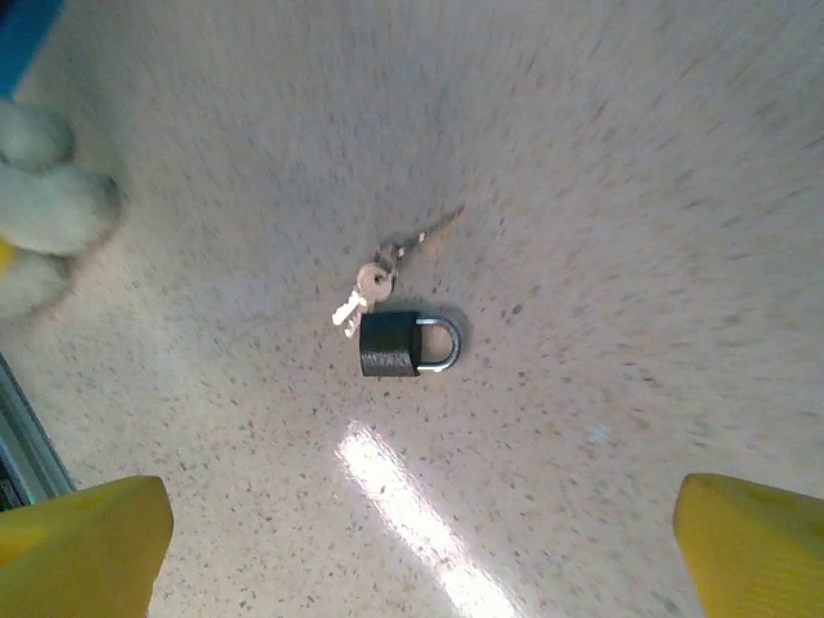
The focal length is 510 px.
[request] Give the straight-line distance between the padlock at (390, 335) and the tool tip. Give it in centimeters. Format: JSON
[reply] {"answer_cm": 15.1}
